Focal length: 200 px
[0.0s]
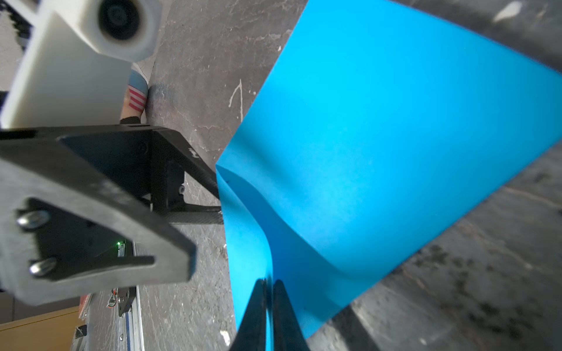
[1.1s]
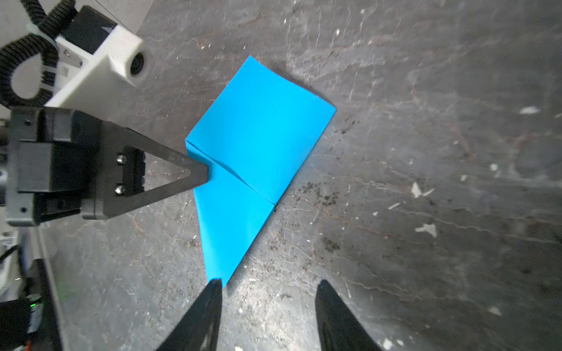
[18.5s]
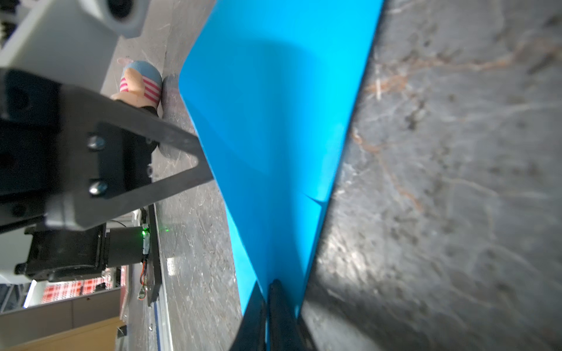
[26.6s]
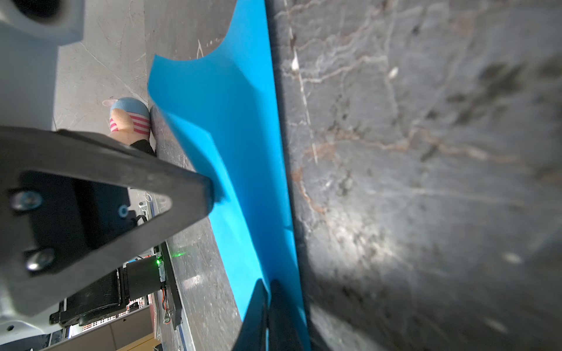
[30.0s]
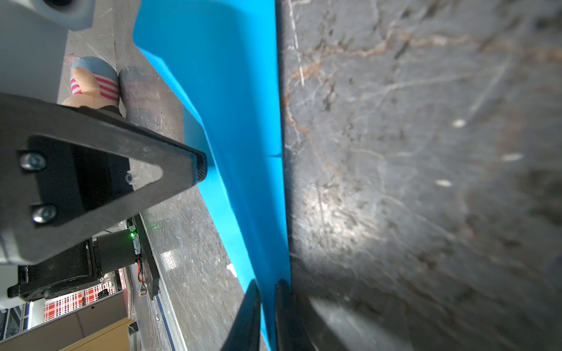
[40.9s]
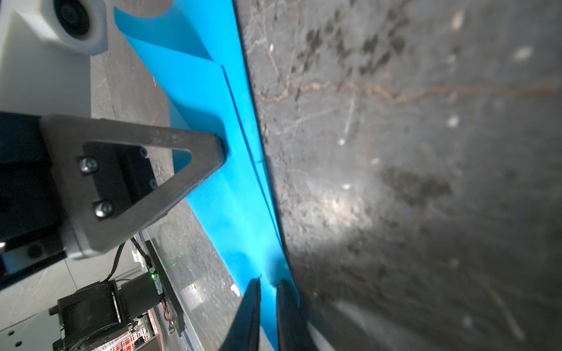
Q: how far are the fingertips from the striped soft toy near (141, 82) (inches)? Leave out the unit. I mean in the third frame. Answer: 16.7
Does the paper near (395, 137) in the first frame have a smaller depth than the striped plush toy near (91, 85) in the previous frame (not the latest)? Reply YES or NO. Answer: YES.
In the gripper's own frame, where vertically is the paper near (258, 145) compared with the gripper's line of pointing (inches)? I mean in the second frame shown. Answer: up 1.2
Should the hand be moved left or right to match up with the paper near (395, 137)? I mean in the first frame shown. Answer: right
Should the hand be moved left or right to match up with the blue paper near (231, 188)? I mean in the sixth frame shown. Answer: left
